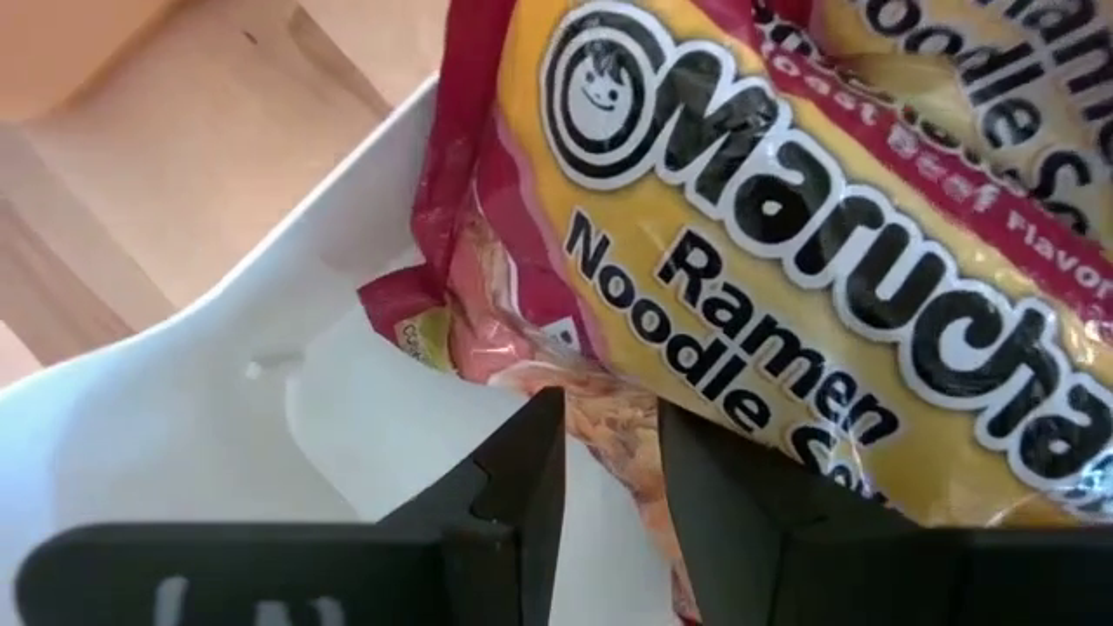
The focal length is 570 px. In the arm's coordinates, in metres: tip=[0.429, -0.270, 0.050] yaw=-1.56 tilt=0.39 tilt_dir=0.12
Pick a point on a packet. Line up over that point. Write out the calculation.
Packet: pixel (717, 240)
Spot straight below the gripper: (611, 391)
Gap right in the image: about 0.010 m
Gap up in the image: about 0.027 m
Image right, in the arm's axes = (cos(yaw), sin(yaw)) = (cos(-1.56), sin(-1.56)) = (0.011, -1.000)
Image up, in the arm's axes = (-sin(yaw), cos(yaw)) = (1.000, 0.011)
Move = gap right * image right + gap up * image up = 0.010 * (0.011, -1.000) + 0.027 * (1.000, 0.011) = (0.027, -0.010) m
Goal = tip + move = (0.429, -0.270) + (0.027, -0.010) = (0.456, -0.280) m
Distance to move = sqrt(0.027^2 + (-0.010)^2) = 0.029 m
Lined up already (within 0.02 m)? 0.029 >= 0.02, so no
